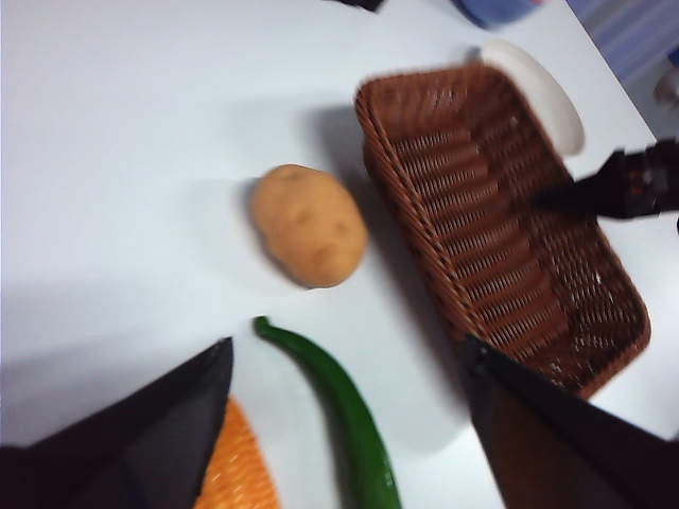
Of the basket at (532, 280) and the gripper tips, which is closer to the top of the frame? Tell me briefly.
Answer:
The basket at (532, 280) is nearer the top of the frame than the gripper tips.
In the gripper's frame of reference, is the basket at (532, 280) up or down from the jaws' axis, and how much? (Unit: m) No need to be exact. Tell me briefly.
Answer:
The gripper should go 0.11 m down.
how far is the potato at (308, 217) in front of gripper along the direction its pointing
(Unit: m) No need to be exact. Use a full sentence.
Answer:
In the gripper's forward direction, the gap from the tips to the potato at (308, 217) measures 0.18 m.
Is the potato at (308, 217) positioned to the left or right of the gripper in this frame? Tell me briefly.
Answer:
The potato at (308, 217) lies to the gripper's left.
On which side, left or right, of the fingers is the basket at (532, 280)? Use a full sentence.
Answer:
Relative to my fingers, the basket at (532, 280) is on my right.
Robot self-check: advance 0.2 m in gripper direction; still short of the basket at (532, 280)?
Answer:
yes
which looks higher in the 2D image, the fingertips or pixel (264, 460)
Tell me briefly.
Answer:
The fingertips are higher in the 2D image.
